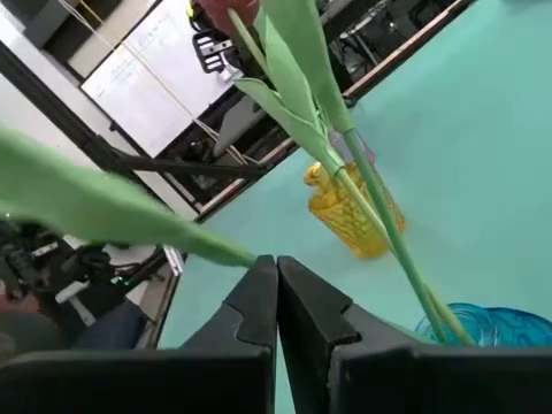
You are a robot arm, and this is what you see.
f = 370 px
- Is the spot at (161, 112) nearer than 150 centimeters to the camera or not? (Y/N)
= N.
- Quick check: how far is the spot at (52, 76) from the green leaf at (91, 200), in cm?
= 373
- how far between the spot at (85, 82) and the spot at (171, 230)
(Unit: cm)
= 343
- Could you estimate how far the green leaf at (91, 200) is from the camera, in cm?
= 11
